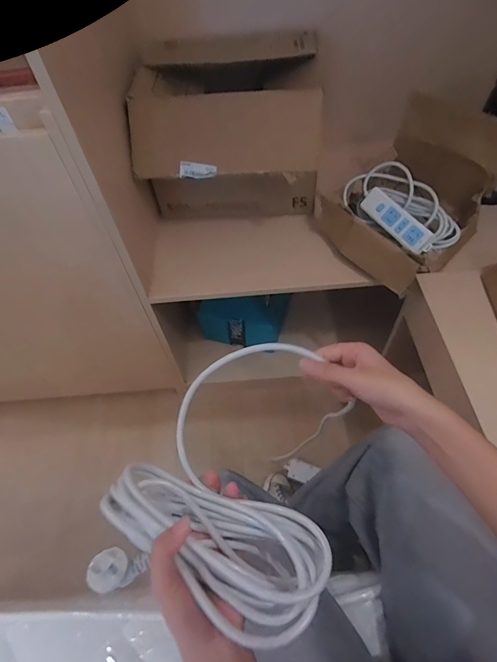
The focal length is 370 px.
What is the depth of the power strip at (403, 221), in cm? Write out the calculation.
Opposite edges: (355, 176), (455, 244)
Actual size ≈ 26.8 cm
Size in the image = √((455 − 355)² + (244 − 176)²) = 121 px
Depth = focal length × actual size ÷ size in the image = 370 × 26.8 ÷ 121 = 82.0 cm
